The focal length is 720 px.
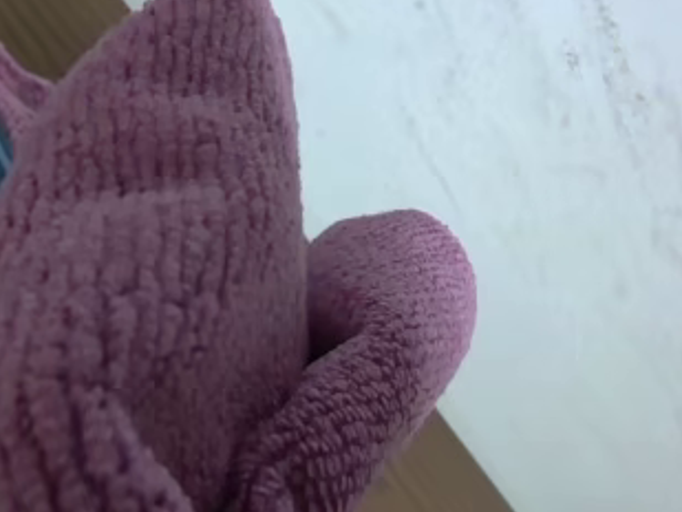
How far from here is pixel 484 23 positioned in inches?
11.66

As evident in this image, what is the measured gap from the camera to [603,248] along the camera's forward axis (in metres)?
0.366

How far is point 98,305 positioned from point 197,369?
0.052 ft

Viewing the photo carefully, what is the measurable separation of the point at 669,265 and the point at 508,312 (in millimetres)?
83

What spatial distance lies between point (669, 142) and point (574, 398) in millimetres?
192

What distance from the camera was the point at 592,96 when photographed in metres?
0.309

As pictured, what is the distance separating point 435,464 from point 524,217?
6.68 inches

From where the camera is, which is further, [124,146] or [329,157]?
[329,157]

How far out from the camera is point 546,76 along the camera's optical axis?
30.7 centimetres

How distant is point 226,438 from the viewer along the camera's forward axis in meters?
0.091

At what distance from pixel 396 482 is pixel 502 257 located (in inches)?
5.38

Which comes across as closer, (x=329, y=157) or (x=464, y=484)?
(x=329, y=157)

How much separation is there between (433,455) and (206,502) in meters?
0.377

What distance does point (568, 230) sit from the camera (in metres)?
0.362

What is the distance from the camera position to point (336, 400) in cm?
10.6

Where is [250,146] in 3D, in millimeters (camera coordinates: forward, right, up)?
(104, -13, 16)

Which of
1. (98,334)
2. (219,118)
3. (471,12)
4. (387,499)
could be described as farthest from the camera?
(387,499)

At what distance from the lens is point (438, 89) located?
1.051 feet

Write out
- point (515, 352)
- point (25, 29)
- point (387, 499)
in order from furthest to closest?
point (515, 352), point (387, 499), point (25, 29)

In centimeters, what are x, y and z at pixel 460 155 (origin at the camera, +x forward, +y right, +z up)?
(34.3, 5.3, 4.6)

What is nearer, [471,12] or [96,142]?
[96,142]

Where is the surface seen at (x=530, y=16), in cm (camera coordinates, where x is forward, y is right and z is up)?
(29.0, 7.0, 9.1)

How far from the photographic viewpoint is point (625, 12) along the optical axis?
0.283 m
